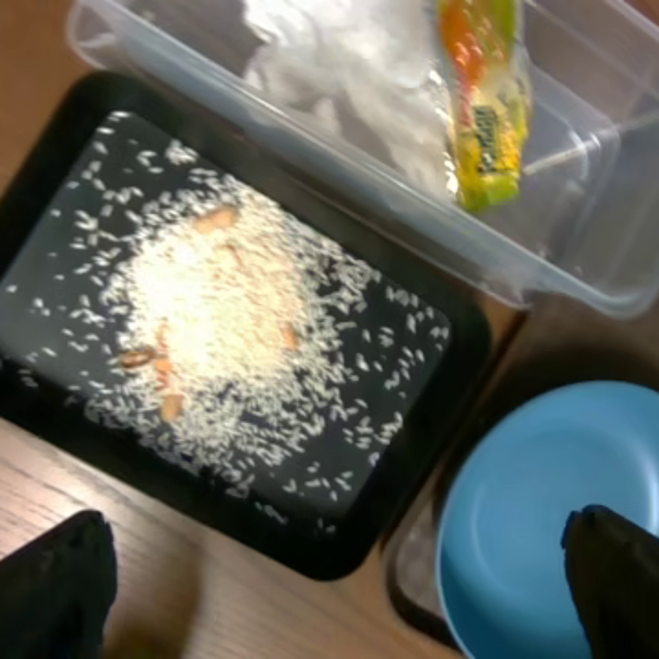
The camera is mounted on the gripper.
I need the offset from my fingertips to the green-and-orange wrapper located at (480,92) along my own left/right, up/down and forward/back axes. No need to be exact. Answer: right by 80 mm, up by 46 mm and forward by 282 mm
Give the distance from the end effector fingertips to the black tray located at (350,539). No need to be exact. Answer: 299 mm
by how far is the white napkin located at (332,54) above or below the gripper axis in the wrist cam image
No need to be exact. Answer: up by 65 mm
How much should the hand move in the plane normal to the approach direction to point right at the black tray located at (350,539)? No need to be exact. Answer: right by 9 mm and down by 212 mm
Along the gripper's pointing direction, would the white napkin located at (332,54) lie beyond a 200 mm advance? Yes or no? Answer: yes
